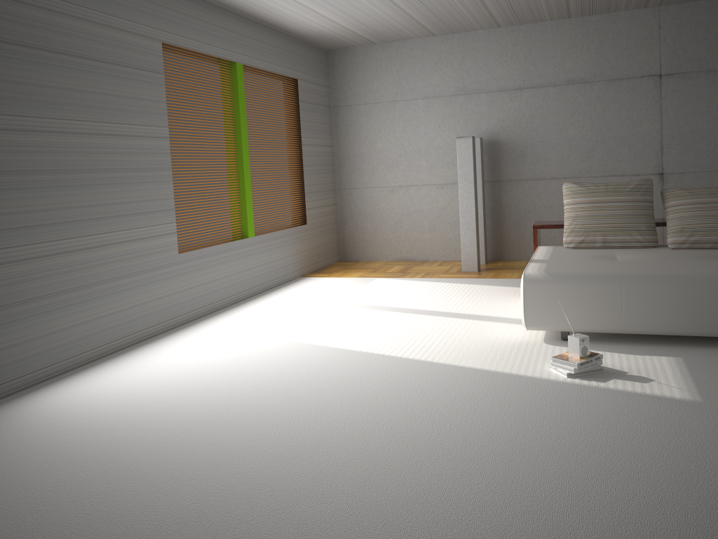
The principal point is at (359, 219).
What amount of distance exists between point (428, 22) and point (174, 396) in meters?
5.64

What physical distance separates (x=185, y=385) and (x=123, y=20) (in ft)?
10.0

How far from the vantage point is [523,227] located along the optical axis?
8.43 meters

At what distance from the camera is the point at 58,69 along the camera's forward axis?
14.7 ft

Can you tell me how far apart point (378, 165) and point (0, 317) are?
587 centimetres

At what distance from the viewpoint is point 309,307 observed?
20.5ft

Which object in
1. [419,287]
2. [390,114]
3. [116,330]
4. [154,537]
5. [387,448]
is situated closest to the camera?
[154,537]

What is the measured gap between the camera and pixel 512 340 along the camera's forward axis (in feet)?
15.3

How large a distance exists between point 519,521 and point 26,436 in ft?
8.62

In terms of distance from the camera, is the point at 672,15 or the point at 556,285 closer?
the point at 556,285

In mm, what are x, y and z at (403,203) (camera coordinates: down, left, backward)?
(-231, -645, -8982)

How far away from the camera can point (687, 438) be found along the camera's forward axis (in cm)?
290

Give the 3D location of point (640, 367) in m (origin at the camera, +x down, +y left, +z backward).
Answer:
(0.93, -1.78, -3.91)

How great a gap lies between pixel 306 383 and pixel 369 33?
5.51m

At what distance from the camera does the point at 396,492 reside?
256 cm

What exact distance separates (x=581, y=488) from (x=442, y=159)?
651 cm

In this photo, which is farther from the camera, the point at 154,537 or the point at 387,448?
the point at 387,448

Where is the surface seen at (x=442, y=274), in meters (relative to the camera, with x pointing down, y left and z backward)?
(0.68, -1.04, -7.70)

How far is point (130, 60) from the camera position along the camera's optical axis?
205 inches

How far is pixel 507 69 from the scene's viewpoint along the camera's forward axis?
831 centimetres

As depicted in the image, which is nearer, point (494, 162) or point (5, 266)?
point (5, 266)

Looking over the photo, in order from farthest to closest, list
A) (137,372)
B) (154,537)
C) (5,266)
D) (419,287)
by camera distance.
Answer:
1. (419,287)
2. (137,372)
3. (5,266)
4. (154,537)

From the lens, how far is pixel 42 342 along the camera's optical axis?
14.1 ft
